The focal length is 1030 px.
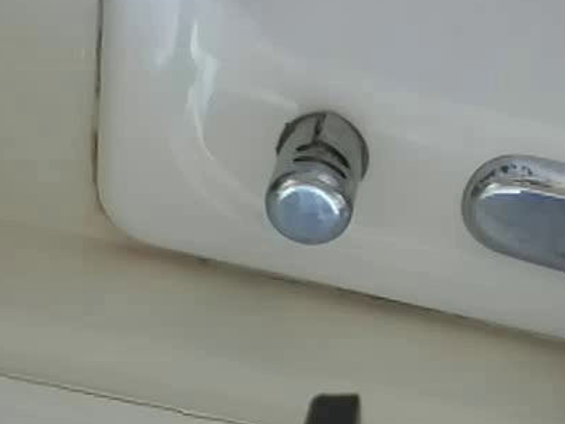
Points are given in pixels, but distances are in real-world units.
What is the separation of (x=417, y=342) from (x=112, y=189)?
0.592 feet

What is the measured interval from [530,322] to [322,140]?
16.1 cm

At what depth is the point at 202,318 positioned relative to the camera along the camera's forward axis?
55.7 cm

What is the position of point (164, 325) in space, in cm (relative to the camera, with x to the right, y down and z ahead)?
(-6.0, 6.0, 54.9)

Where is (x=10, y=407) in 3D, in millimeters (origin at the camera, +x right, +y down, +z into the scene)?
(-127, 94, 507)

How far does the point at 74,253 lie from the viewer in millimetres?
580

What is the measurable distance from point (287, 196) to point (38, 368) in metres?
0.154

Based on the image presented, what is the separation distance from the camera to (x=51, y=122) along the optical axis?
21.75 inches

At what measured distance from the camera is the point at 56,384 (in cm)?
52.0

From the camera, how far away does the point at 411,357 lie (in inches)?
21.70

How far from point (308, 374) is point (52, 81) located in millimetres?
193

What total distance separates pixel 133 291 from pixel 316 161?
143 millimetres

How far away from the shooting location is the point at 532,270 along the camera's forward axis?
53.5 centimetres

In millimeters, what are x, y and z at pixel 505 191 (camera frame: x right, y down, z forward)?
(110, -11, 502)

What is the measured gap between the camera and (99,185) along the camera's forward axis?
0.565 m

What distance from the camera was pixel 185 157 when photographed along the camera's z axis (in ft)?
1.762

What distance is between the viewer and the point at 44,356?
52.9 cm

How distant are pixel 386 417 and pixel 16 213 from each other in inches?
9.04
